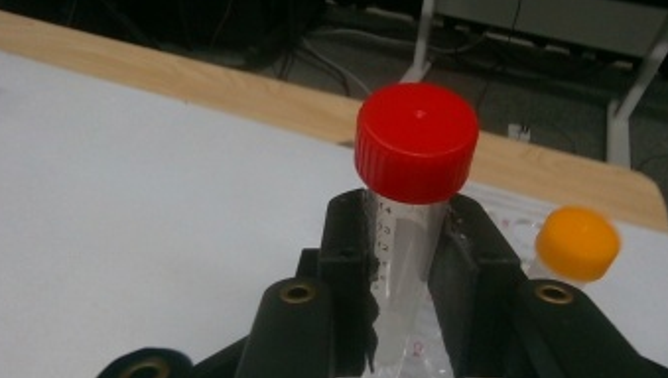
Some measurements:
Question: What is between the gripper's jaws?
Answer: A clear tube with a red cap.

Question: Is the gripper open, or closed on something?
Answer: The gripper is closed around an object.

Question: From where this photo was taken, how far away is the spot at <73, 353>? No need to be exact.
Answer: ~214 mm

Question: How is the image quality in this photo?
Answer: The image is somewhat soft and grainy, with a dim, dark background.

Question: How far does the spot at <332, 128> lie from the point of view of this shot? No need to be exact.
Answer: ~393 mm

Question: Estimate how far the spot at <637, 288> lies from the red-capped tube at <416, 144> in the physical scene. No need to be exact.
Answer: ~266 mm

Question: Report the depth difference of the orange cap at <576, 241> with respect to the red-capped tube at <416, 144>. No need to be exact.
Answer: ~59 mm

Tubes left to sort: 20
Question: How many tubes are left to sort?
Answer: There are 20 tubes left to sort.

